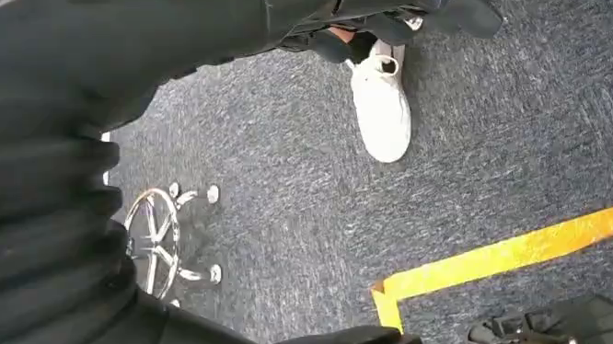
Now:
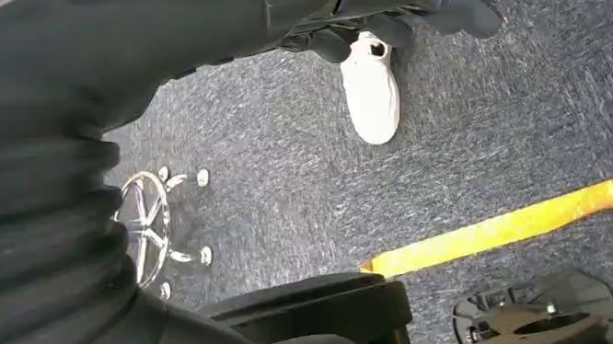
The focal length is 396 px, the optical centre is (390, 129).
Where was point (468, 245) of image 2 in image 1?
[482, 267]
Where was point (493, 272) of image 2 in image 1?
[509, 296]
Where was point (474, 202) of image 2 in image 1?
[488, 223]
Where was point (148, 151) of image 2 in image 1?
[159, 166]
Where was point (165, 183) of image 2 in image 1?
[175, 200]
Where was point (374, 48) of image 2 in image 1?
[384, 65]
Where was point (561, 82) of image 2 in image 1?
[577, 99]
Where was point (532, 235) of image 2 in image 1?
[549, 257]
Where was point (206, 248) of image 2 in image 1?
[216, 266]
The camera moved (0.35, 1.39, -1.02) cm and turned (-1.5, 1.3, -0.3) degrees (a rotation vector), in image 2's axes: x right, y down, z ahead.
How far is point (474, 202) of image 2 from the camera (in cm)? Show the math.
Same point in image 1: (488, 223)
Lens distortion: small
Without the rotation = (488, 223) rotated by (1.5, -1.3, 0.3) degrees = (478, 212)
Shift in y = 212 - 202 = 10 px
Pixels from centre = 212 - 129 = 83 px
Depth = (focal length * move down - pixels from centre * move ahead) / shift = (396 * 1.39 - 83 * (-1.02)) / 10 = (550.44 - (-84.66)) / 10 = 635.1 / 10 = 63.5 cm
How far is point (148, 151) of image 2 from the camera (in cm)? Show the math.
Same point in image 1: (159, 166)
Lens distortion: small
Without the rotation = (159, 166) rotated by (1.5, -1.3, 0.3) degrees = (147, 155)
Shift in y = 155 - 151 = 4 px, too small to triangulate
Depth ≈ 121.2 cm
